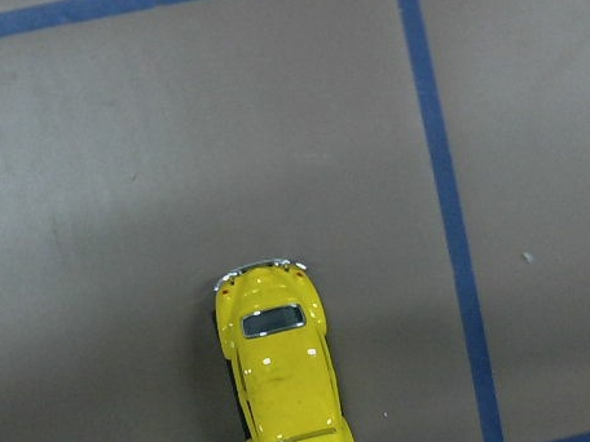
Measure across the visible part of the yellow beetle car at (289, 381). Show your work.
Actual size: about 4.0 cm
Opposite edges: (236, 394), (333, 372)
Apparent size = sqrt((333 - 236)^2 + (394 - 372)^2) = 99 px
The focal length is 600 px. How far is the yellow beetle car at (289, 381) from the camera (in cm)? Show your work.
Distance = focal length * actual size / apparent size = 600 * 4.0 / 99 = 24.2 cm
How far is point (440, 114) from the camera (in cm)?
25.0
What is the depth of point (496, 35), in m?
0.249
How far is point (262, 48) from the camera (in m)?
0.244
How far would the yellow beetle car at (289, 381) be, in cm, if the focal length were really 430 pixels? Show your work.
Distance = focal length * actual size / apparent size = 430 * 4.0 / 99 = 17.4 cm
